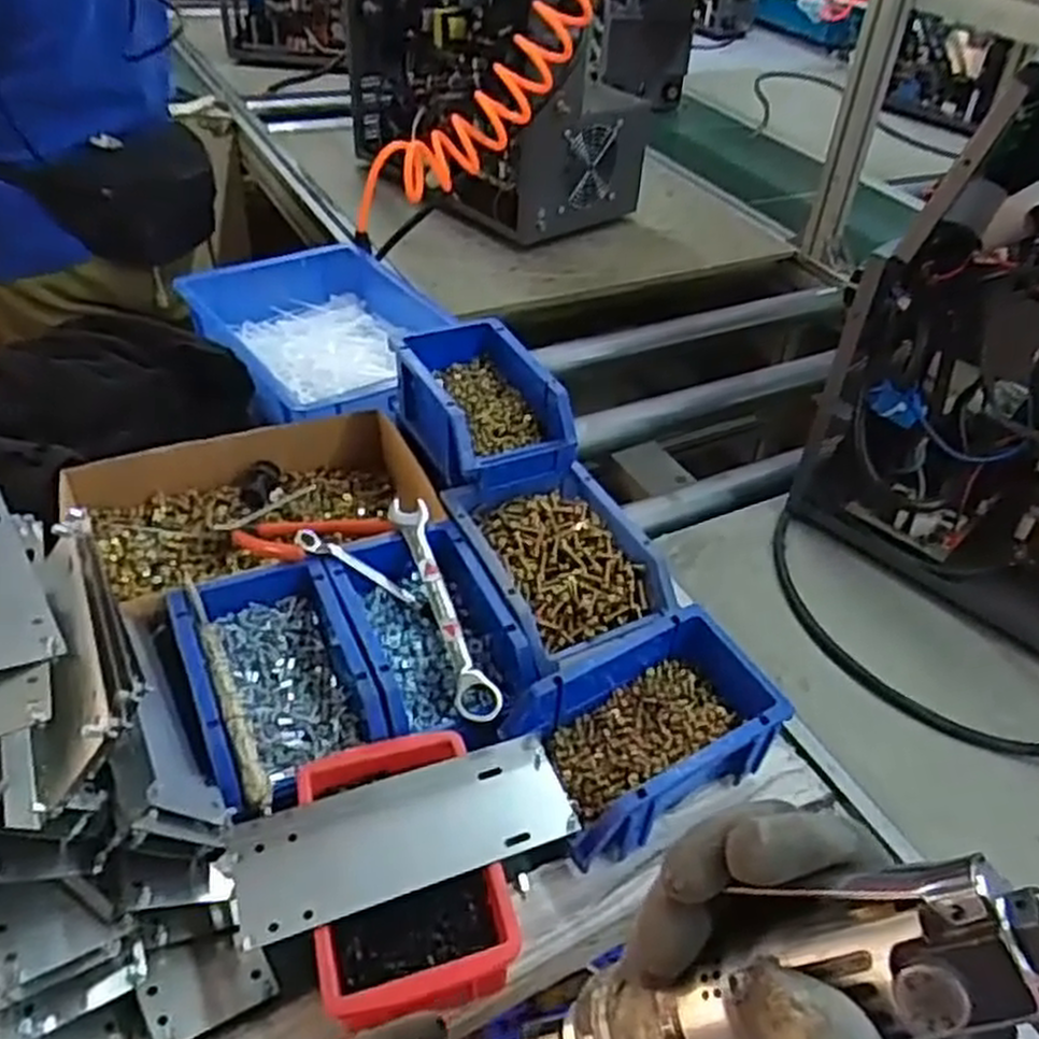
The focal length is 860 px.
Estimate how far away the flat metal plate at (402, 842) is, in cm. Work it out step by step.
Edges: (234, 893), (556, 778)
Actual size parallel to the image plane ≈ 19.0 cm
Size in pixels = √((556 - 234)² + (893 - 778)²) = 342 px
Depth = focal length × actual size / size in pixels = 860 × 19.0 / 342 = 47.8 cm
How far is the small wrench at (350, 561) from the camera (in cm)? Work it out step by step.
Edges: (296, 535), (422, 602)
Actual size parallel to the image plane ≈ 10.2 cm
Size in pixels = √((422 - 296)² + (602 - 535)²) = 143 px
Depth = focal length × actual size / size in pixels = 860 × 10.2 / 143 = 61.3 cm
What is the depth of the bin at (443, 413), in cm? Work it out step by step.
Edges: (397, 404), (570, 404)
Actual size parallel to the image plane ≈ 14.5 cm
Size in pixels = 570 - 397 = 173 px
Depth = focal length × actual size / size in pixels = 860 × 14.5 / 173 = 72.1 cm
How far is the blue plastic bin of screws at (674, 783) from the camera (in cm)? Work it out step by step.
Edges: (581, 827), (791, 715)
Actual size parallel to the image plane ≈ 15.4 cm
Size in pixels = √((791 - 581)² + (827 - 715)²) = 238 px
Depth = focal length × actual size / size in pixels = 860 × 15.4 / 238 = 55.6 cm
